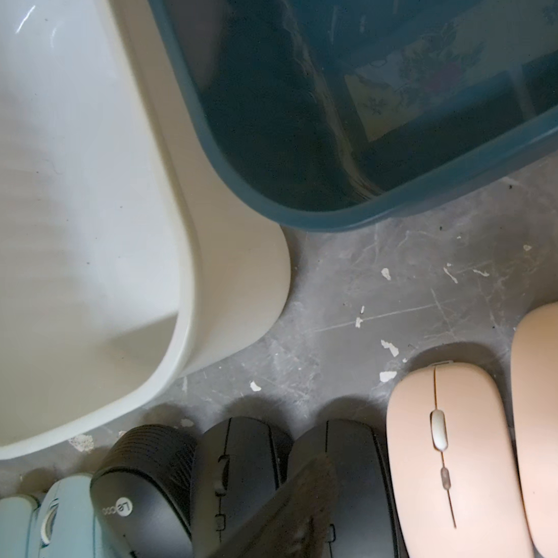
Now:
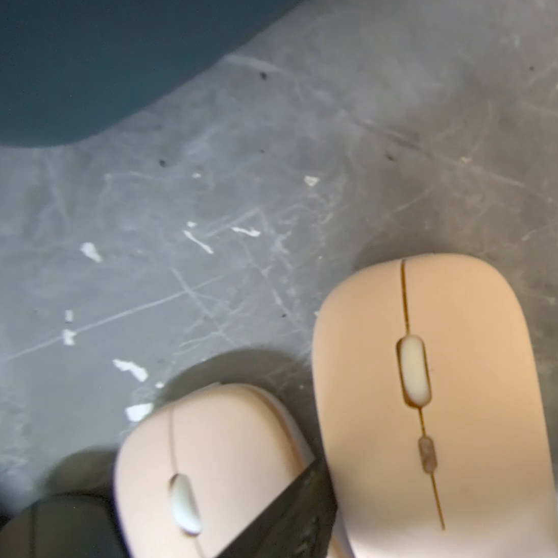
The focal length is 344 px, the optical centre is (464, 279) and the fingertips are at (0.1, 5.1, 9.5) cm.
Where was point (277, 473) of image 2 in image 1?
[494, 420]
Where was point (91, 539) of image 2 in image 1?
[362, 448]
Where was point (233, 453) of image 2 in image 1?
[470, 403]
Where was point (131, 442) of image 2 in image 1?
[401, 387]
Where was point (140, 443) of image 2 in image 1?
[408, 388]
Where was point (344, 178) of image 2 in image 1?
[548, 248]
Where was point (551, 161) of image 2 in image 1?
out of view
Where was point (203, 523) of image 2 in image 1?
[448, 443]
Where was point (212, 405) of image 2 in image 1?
[458, 371]
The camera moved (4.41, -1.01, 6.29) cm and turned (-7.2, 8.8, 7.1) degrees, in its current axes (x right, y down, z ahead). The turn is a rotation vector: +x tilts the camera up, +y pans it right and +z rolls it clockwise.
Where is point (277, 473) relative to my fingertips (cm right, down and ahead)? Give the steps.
Same point in image 1: (494, 420)
Lens distortion: small
Corrected for the turn = (494, 420) rotated by (7.2, -8.8, -7.1) degrees = (455, 370)
Disparity in x = 455 - 277 = 178 px
Pixels from centre = 455 - 464 = -9 px
Depth = (focal length · move right - pixels from centre · move ahead) / disparity = (344 · 4.41 - (-9) · 6.29) / 178 = (1517.04 - (-56.61)) / 178 = 1573.65 / 178 = 8.8 cm
Right of the camera ≈ -4.8 cm
Down from the camera ≈ 4.7 cm
Offset = (right, down, depth) - fingertips = (-4.8, 4.7, 8.8) - (0.1, 5.1, 9.5) = (-4.9, -0.4, -0.7) cm
Would closing now pinch that exact spot? maybe
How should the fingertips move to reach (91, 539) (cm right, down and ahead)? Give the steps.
Same point in image 1: (362, 448)
Lens distortion: small
Corrected for the turn = (362, 448) rotated by (7.2, -8.8, -7.1) degrees = (329, 419)
Disparity in x = 329 - 91 = 238 px
Pixels from centre = 329 - 464 = -135 px
Depth = (focal length · move right - pixels from centre · move ahead) / disparity = (344 · 4.41 - (-135) · 6.29) / 238 = (1517.04 - (-849.15)) / 238 = 2366.19 / 238 = 9.9 cm
Right of the camera ≈ -10.7 cm
Down from the camera ≈ 7.0 cm
Offset = (right, down, depth) - fingertips = (-10.7, 7.0, 9.9) - (0.1, 5.1, 9.5) = (-10.8, 1.9, 0.4) cm
Would closing now pinch that exact spot? no
